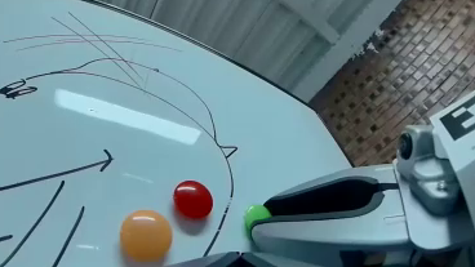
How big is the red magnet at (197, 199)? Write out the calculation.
Physical span ≈ 2.6 cm
Endpoints: (174, 199), (212, 199)
Span in pixels = 212 - 174 = 38 px
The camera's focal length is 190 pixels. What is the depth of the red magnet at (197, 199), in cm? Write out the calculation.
Depth = focal length * physical span / span in pixels = 190 * 2.6 / 38 = 13.0 cm
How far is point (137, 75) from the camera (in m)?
0.19
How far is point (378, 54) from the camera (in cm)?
108.4
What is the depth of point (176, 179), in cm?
14.0
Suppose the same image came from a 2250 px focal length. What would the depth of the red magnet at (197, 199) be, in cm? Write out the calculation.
Depth = focal length * physical span / span in pixels = 2250 * 2.6 / 38 = 153.9 cm
